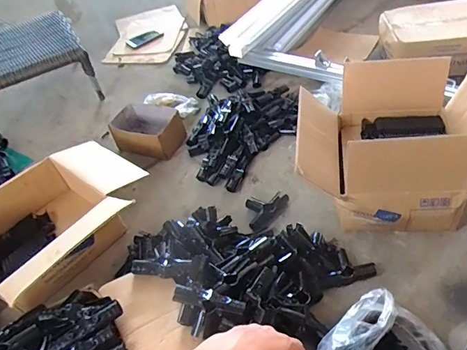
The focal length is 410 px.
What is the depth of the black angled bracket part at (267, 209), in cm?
107.8
